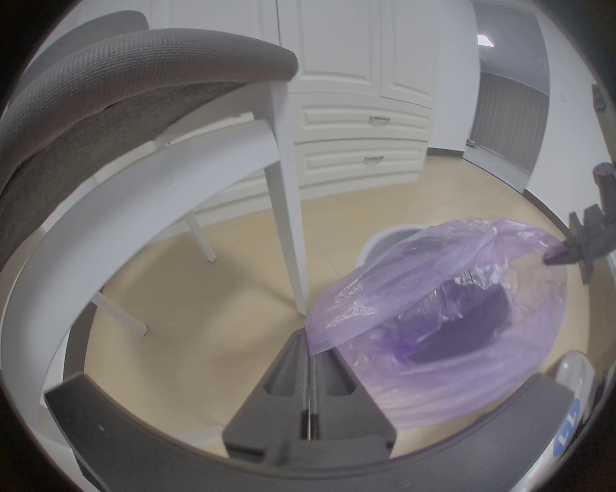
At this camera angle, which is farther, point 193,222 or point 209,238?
point 209,238

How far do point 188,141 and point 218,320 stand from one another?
42.4cm

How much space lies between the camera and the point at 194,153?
7.6 cm

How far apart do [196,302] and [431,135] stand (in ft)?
4.267

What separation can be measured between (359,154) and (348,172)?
9.6 centimetres

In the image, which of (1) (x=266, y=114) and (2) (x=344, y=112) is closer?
(1) (x=266, y=114)

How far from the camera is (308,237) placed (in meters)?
0.588

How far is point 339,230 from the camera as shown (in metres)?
0.603

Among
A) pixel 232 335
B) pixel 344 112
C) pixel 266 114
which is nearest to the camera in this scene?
pixel 266 114

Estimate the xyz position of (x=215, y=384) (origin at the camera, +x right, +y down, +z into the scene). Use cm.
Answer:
(-19.9, 29.8, 26.4)

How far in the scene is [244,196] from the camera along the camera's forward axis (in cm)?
65.1

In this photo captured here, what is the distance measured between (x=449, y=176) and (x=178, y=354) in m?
1.838

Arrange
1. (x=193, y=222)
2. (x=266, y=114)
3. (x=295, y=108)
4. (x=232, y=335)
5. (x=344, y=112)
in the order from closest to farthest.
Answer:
(x=266, y=114), (x=232, y=335), (x=193, y=222), (x=295, y=108), (x=344, y=112)

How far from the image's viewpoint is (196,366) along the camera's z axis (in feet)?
0.944

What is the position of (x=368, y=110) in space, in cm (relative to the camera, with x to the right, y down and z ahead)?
(24.8, -55.6, 53.2)

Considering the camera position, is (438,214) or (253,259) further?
(438,214)

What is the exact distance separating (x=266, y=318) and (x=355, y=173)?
2.352 feet

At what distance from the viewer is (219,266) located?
1.661 ft

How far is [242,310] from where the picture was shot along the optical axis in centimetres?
39.6

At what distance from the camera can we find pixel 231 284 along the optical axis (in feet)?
1.489

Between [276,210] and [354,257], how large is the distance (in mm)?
373

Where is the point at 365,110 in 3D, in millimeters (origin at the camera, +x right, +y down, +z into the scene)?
(232, -550, 531)

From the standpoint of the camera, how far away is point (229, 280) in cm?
46.6
